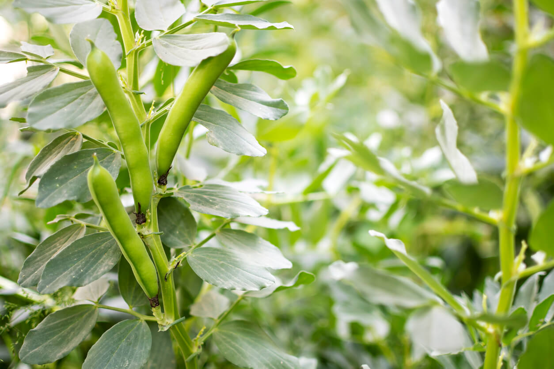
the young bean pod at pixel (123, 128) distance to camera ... 13.4 inches
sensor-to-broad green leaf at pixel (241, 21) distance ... 14.4 inches
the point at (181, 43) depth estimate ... 14.1 inches
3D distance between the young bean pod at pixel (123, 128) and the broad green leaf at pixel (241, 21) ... 4.5 inches
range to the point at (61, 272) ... 13.7 inches
